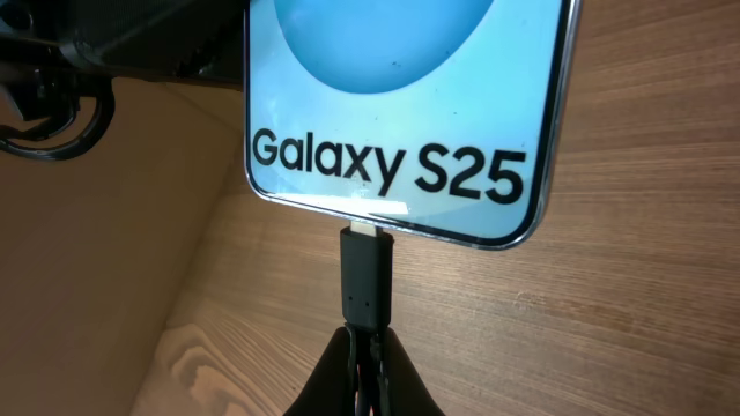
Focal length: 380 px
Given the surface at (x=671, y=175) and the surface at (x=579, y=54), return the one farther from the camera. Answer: The surface at (x=579, y=54)
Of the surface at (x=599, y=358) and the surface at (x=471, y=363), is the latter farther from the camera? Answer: Yes
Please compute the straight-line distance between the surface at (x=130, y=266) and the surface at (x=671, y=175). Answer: Around 862 mm
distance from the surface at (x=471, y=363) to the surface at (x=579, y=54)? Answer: Around 340 mm
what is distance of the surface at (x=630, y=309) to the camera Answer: Around 285 mm
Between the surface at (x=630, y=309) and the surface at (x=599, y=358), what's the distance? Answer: Around 45 mm
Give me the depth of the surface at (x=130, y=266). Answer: Around 748 mm
